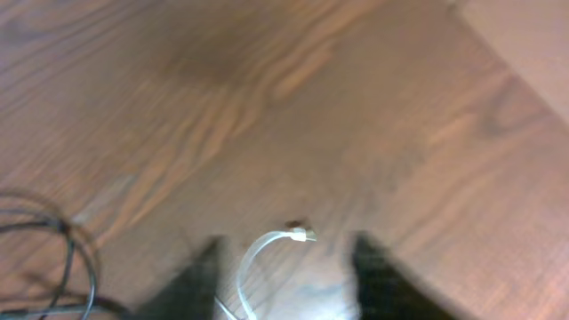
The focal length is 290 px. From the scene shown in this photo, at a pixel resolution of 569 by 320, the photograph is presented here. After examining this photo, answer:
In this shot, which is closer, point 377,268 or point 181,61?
point 377,268

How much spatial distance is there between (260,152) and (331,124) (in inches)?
3.73

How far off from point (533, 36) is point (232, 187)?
1.354 ft

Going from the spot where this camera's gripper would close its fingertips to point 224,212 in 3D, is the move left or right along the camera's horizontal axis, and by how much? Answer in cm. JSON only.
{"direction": "left", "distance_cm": 6.7}

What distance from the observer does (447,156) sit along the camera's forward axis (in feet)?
1.210

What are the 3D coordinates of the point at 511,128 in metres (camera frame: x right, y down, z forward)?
(0.307, -0.040, 0.381)

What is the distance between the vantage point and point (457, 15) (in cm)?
40.0

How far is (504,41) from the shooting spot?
15.07 inches

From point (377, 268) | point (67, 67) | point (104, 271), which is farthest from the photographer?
point (67, 67)

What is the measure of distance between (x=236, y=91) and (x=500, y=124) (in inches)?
13.81

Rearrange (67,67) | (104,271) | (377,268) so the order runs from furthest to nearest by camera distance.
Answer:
1. (67,67)
2. (104,271)
3. (377,268)

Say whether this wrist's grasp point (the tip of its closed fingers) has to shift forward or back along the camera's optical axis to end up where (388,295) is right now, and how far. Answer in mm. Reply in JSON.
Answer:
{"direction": "back", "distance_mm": 30}

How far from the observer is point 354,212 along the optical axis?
35.0cm

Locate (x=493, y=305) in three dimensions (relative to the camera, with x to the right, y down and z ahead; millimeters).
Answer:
(257, 178, 346)

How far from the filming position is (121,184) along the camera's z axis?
0.333 meters

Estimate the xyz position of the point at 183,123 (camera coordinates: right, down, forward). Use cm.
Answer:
(-11.9, -4.3, 34.9)

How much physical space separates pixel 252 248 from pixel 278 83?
20.4 cm

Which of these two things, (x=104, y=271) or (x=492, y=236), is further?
(x=492, y=236)

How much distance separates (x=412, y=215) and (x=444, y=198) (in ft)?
0.155

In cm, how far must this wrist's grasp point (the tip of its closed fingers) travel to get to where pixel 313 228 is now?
25.5

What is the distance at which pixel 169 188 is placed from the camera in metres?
0.336

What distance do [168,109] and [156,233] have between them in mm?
146

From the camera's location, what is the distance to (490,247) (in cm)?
35.6

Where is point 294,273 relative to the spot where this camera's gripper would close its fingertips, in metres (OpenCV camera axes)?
(0.015, 0.098, 0.239)

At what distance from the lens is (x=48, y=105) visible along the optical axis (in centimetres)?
34.0

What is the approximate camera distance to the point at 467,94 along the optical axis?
1.258 ft

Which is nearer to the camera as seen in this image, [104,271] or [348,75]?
[104,271]
